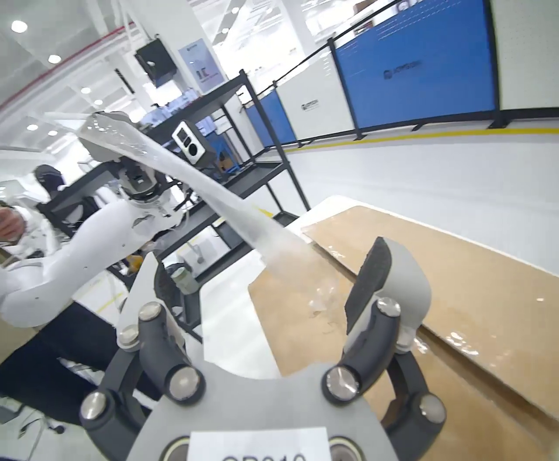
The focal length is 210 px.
**Question:** What is the direct line distance between the box at (458,279) and pixel (419,263)?
**Answer:** Approximately 3.5 cm.

**Question:** I'd like to know the distance between pixel (162,127) and pixel (153,330).
**Answer:** Approximately 73.5 cm.

**Question:** What's the camera's distance to the box at (458,279)?
**Answer:** Approximately 18.4 cm.

**Question:** Can you see whether pixel (382,299) or pixel (328,326) is farther from the camera?
**Answer:** Pixel (328,326).

